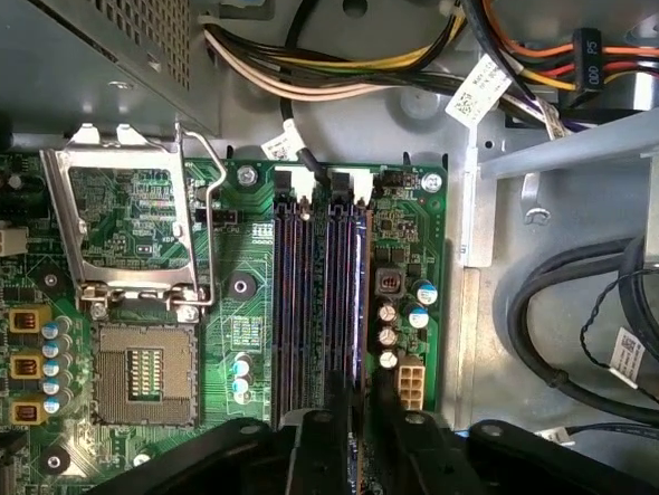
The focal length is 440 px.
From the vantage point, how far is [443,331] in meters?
0.187

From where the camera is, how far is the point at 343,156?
0.594ft

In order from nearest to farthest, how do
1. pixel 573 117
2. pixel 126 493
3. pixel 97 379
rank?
pixel 126 493 → pixel 573 117 → pixel 97 379

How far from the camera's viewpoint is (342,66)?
169mm

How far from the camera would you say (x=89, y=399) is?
0.577 ft

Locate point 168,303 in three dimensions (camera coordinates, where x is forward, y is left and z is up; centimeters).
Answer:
(16.9, 6.2, -2.1)

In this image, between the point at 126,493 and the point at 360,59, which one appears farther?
the point at 360,59

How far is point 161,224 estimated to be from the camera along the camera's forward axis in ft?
0.563

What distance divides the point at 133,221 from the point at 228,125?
0.175 feet

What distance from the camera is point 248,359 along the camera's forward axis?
176 millimetres

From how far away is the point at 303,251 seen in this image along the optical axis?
0.168 meters

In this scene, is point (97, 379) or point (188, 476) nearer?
point (188, 476)

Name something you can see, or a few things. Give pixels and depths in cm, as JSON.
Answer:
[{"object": "ram", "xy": [359, 301], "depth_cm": 15.7}, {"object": "white power connector", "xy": [410, 384], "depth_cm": 16.7}, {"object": "white latches", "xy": [357, 181], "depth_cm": 15.6}]

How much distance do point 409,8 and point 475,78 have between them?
0.182 feet

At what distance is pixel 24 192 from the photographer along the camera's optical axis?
0.168 meters

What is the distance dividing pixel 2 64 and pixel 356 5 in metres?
0.131

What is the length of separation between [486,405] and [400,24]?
0.547 feet

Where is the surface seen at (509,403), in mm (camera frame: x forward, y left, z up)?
(195, -80, -70)
